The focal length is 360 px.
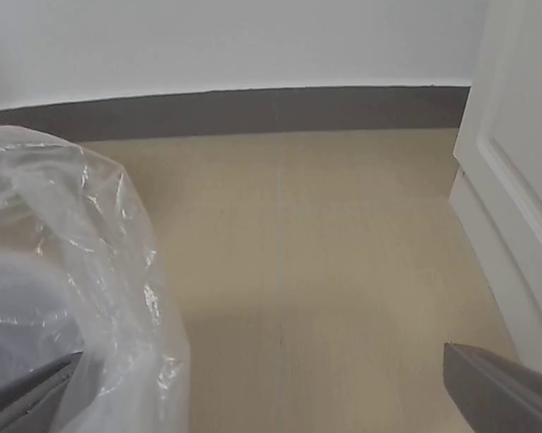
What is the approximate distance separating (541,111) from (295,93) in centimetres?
42.5

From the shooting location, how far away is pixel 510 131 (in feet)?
1.071

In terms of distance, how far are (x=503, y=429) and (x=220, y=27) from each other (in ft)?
2.002

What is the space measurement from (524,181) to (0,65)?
86.7 centimetres

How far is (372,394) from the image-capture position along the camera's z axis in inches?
13.57

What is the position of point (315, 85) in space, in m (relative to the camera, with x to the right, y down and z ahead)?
(0.080, -0.231, 0.616)

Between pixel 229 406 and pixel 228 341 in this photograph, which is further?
pixel 228 341

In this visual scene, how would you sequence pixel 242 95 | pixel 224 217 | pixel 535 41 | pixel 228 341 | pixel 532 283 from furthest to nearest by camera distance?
pixel 242 95
pixel 224 217
pixel 228 341
pixel 532 283
pixel 535 41

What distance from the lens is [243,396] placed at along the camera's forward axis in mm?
351

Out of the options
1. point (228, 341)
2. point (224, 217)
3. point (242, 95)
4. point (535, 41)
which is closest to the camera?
point (535, 41)

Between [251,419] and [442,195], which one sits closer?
[251,419]

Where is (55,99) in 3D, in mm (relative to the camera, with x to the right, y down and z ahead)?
(-430, -223, 631)

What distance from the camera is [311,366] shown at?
37.1 centimetres

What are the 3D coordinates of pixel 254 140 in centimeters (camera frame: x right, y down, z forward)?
(-3.1, -14.1, 67.0)

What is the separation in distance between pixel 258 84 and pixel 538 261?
506 mm

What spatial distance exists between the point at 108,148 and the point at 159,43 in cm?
23.9

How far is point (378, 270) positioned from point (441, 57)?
1.324 ft

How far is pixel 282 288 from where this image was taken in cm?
44.3

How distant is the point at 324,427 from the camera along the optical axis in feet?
1.070

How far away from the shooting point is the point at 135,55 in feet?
1.887

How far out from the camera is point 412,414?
326mm

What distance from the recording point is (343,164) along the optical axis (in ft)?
1.997

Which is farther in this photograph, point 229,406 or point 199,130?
point 199,130
